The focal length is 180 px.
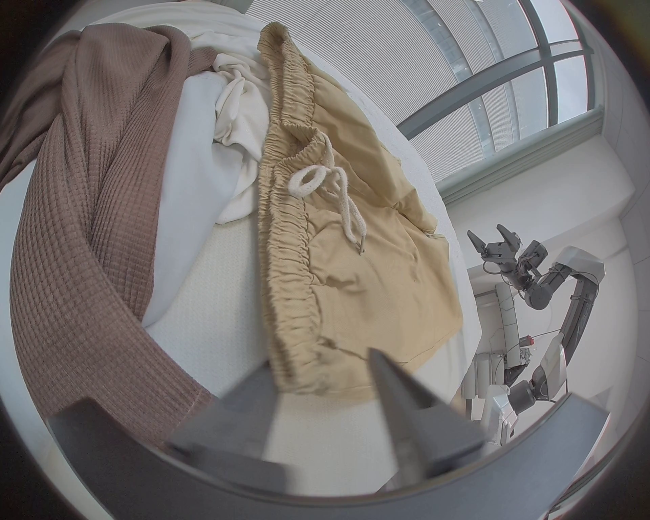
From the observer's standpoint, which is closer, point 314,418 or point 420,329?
point 314,418

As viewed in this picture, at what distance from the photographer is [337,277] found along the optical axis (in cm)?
13.2

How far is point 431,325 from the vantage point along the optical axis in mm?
260

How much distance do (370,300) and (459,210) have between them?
2210 millimetres

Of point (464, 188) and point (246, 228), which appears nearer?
point (246, 228)

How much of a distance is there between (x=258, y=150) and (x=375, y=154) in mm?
115

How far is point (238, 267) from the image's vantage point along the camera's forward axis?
10.1cm

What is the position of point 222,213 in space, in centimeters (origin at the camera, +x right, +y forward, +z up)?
(-6.4, 9.9, 2.9)

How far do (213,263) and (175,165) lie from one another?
0.056 metres

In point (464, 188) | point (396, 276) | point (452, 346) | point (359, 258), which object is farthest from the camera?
point (464, 188)

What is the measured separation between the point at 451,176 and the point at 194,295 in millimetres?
2085

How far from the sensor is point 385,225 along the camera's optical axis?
0.774 ft

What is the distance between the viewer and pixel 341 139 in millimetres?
145

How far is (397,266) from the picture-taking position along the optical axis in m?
0.235

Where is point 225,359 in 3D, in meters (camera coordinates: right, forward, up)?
(-0.052, 0.077, -0.052)

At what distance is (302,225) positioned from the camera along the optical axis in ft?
0.398

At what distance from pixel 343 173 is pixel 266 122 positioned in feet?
0.239

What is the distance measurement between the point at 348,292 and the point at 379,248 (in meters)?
0.094

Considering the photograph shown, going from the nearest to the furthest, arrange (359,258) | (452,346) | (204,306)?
(204,306), (359,258), (452,346)

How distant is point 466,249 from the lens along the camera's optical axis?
1.611 m

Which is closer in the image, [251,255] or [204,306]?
[204,306]

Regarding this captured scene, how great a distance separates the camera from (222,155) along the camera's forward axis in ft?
0.307

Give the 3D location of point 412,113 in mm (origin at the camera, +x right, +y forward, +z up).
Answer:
(695, 1035, 1151)
